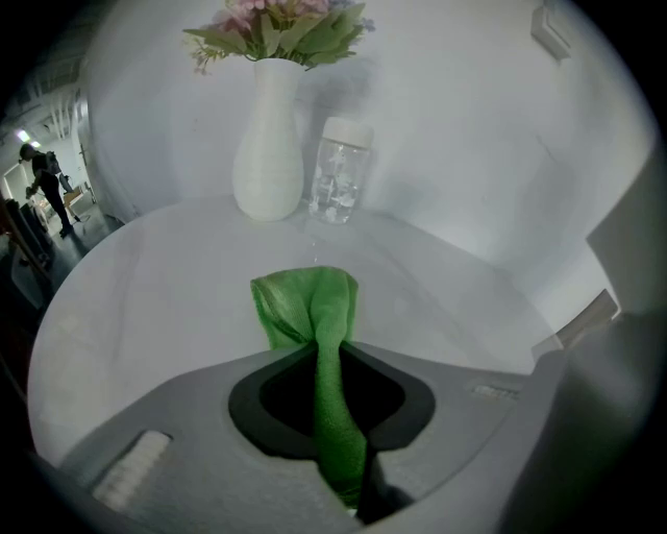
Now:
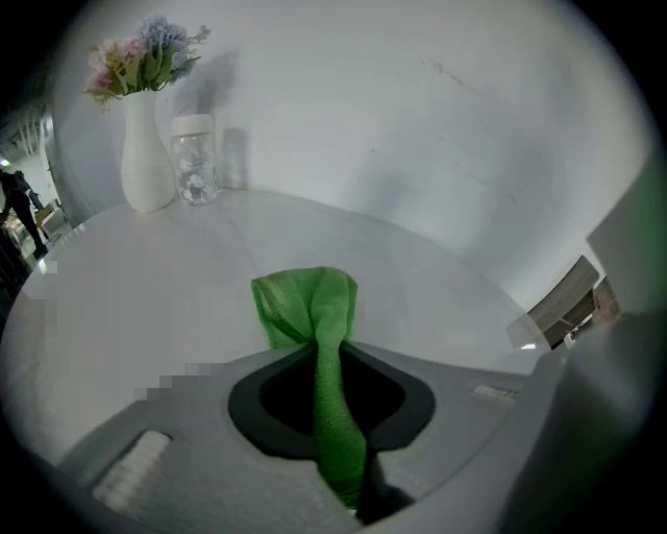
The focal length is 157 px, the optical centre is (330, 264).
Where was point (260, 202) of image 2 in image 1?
[391, 230]
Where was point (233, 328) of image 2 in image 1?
[455, 360]
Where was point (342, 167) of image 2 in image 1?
[457, 208]
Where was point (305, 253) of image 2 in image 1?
[456, 292]
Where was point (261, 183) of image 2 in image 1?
[377, 205]
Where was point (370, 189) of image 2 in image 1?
[472, 229]
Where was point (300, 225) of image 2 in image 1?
[437, 261]
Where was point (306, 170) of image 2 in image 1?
[427, 204]
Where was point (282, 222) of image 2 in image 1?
[425, 257]
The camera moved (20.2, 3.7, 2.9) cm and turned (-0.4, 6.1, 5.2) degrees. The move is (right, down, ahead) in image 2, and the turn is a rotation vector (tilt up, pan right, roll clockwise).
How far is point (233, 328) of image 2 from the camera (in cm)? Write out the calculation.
Match in image 1: (455, 360)
Lens distortion: too large to triangulate
Estimated depth ≈ 11.0 cm
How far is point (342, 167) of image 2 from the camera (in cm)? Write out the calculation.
Match in image 1: (457, 208)
Lens distortion: too large to triangulate
Estimated depth ≈ 26.2 cm
